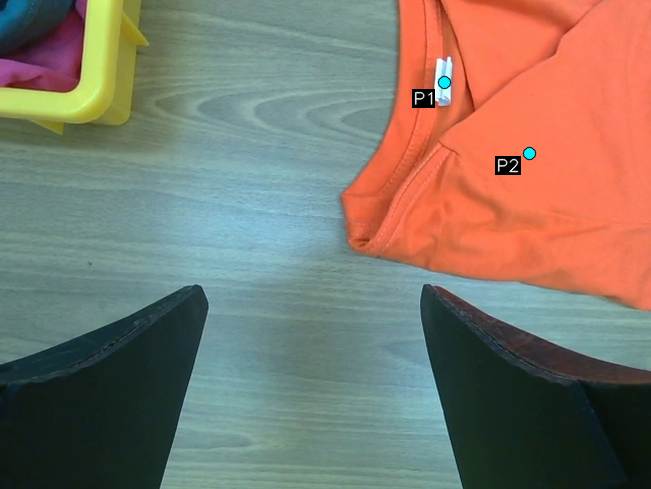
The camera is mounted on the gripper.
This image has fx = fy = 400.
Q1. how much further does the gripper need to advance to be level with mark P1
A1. Mark P1 is 149 mm ahead.

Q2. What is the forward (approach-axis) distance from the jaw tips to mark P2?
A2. About 120 mm along the axis.

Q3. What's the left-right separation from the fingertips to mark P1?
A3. Roughly 77 mm right for mark P1.

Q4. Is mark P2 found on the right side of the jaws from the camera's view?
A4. yes

